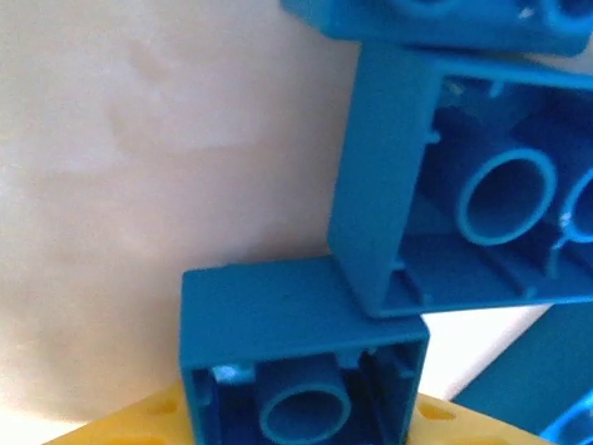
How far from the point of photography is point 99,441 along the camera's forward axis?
2.68 inches

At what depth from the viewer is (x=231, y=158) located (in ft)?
0.23

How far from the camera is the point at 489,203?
0.07 m

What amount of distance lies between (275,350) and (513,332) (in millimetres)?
70

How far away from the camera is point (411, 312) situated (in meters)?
0.06

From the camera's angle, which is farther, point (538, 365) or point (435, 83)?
point (538, 365)

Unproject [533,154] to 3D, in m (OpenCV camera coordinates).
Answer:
(0.029, -0.008, 0.059)

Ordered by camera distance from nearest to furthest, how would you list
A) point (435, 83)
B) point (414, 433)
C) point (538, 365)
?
point (435, 83) < point (414, 433) < point (538, 365)

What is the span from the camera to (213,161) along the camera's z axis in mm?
71

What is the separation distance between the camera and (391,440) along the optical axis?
72 millimetres

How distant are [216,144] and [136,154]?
1.1cm

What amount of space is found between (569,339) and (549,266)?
1.63 inches

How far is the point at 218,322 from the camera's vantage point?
65mm

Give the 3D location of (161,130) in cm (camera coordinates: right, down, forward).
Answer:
(-1.8, -1.2, 6.6)

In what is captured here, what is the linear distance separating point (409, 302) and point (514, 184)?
0.02 m

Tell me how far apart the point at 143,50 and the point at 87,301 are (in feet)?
0.13

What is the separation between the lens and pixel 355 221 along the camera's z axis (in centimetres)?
6.9

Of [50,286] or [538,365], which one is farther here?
[538,365]

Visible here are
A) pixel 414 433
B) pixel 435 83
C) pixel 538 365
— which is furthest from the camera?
pixel 538 365

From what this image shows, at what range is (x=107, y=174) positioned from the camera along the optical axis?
0.07 m

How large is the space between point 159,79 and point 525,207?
50mm

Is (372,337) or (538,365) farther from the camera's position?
(538,365)

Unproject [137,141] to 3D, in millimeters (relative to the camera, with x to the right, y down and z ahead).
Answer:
(-21, -11, 66)
